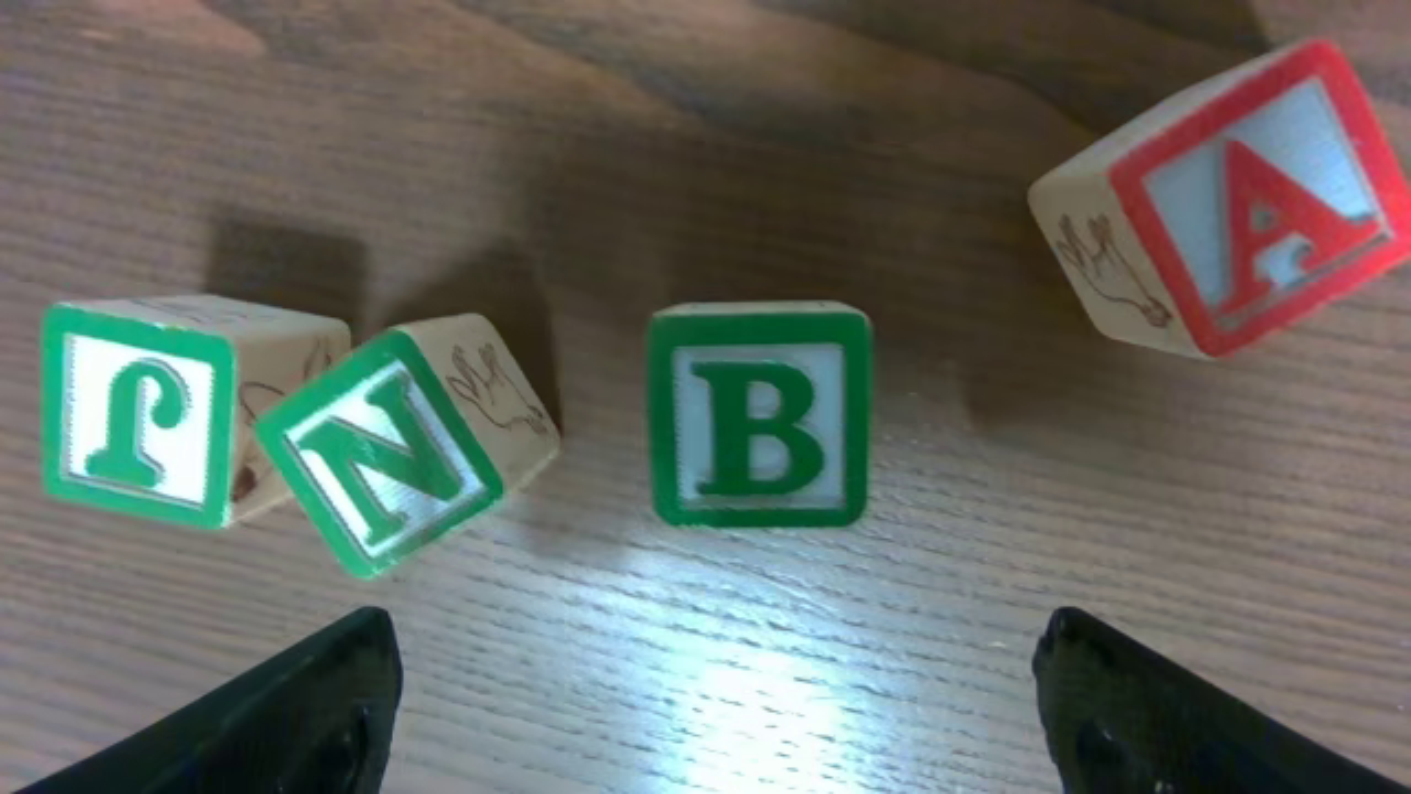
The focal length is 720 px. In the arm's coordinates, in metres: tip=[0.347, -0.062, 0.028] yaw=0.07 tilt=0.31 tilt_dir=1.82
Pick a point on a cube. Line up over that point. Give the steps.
Cube: at (404, 442)
Spot straight below the gripper: (717, 548)
Offset right in the image ≈ -0.043 m
Offset up in the image ≈ 0.026 m
Image right, in the arm's axes = (cos(yaw), sin(yaw)) = (cos(0.07), sin(0.07)) = (0.998, 0.070)
Image up, in the arm's axes = (-sin(yaw), cos(yaw)) = (-0.070, 0.998)
Move = offset right · image right + offset up · image up = -0.043 · (0.998, 0.070) + 0.026 · (-0.070, 0.998) = (-0.045, 0.023) m
Target = tip + move = (0.347, -0.062) + (-0.045, 0.023) = (0.302, -0.039) m
Distance to move = √((-0.045)² + 0.023²) = 0.051 m
Already lined up (within 0.02 m)? 0.051 ≥ 0.02, so no
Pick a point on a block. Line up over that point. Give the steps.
Block: at (757, 365)
Spot straight below the gripper: (717, 548)
Offset right in the image ≈ 0.007 m
Offset up in the image ≈ 0.038 m
Image right, in the arm's axes = (cos(yaw), sin(yaw)) = (cos(0.07), sin(0.07)) = (0.998, 0.070)
Image up, in the arm's axes = (-sin(yaw), cos(yaw)) = (-0.070, 0.998)
Move = offset right · image right + offset up · image up = 0.007 · (0.998, 0.070) + 0.038 · (-0.070, 0.998) = (0.004, 0.038) m
Target = tip + move = (0.347, -0.062) + (0.004, 0.038) = (0.351, -0.024) m
Distance to move = √(0.004² + 0.038²) = 0.038 m
Already lined up (within 0.02 m)? 0.038 ≥ 0.02, so no
